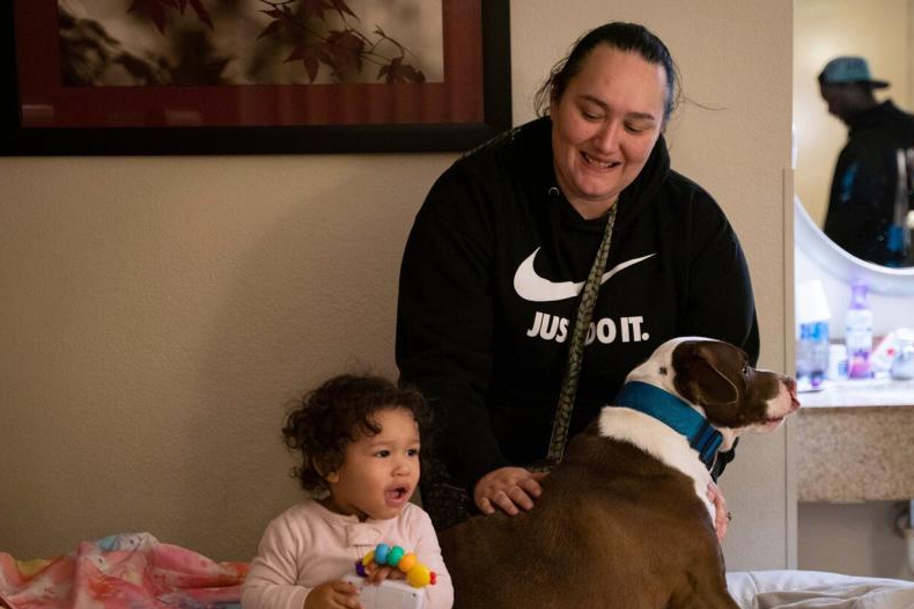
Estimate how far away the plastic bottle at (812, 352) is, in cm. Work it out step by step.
Edge pixels: (812, 321), (812, 392)
Real span ≈ 19.4 cm
Apparent span = 392 - 321 = 71 px
Focal length ≈ 1180 px
Depth = focal length × real span / apparent span = 1180 × 19.4 / 71 = 322.4 cm
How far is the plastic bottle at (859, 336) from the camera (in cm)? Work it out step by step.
Edge pixels: (859, 281), (859, 379)
Real span ≈ 27.8 cm
Apparent span = 379 - 281 = 98 px
Depth = focal length × real span / apparent span = 1180 × 27.8 / 98 = 334.7 cm
